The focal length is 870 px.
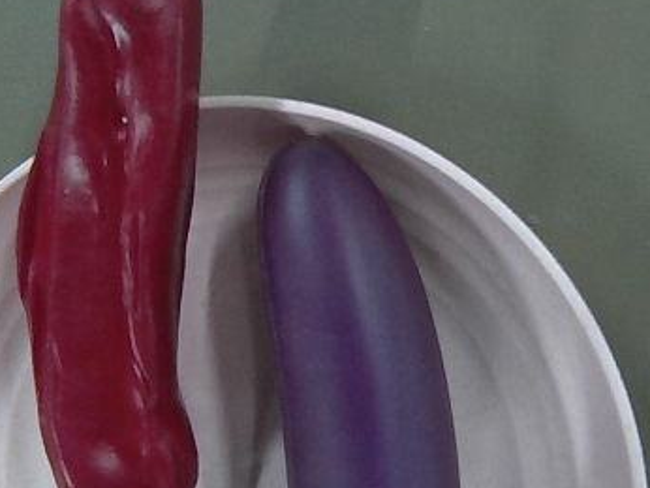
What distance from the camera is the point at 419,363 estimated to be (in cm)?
19.1

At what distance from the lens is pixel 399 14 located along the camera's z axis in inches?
9.12

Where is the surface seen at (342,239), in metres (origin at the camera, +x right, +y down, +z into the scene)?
(0.004, -0.001, 0.196)

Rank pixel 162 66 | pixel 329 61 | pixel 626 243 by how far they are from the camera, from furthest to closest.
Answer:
pixel 329 61 > pixel 626 243 > pixel 162 66

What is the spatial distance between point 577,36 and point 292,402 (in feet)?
0.38

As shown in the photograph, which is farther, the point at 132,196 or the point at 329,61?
the point at 329,61

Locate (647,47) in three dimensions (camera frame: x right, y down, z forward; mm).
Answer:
(80, -48, 216)

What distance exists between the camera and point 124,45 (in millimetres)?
187

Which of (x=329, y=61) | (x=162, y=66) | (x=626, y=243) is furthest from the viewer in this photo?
(x=329, y=61)

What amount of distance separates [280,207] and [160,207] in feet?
0.09

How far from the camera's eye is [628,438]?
185mm

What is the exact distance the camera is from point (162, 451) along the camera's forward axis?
198 millimetres

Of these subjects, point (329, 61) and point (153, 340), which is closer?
point (153, 340)

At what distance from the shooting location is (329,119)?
0.674 ft

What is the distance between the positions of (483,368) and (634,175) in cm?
6.1

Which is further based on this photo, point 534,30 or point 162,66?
point 534,30

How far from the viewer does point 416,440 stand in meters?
0.19

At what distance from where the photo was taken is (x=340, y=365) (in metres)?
0.19

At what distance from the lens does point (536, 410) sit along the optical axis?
0.684ft

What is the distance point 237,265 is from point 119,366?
0.160 ft

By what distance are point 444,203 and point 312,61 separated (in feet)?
0.20

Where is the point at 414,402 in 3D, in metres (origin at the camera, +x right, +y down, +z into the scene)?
(0.019, 0.035, 0.188)

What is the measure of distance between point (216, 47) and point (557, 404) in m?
0.13
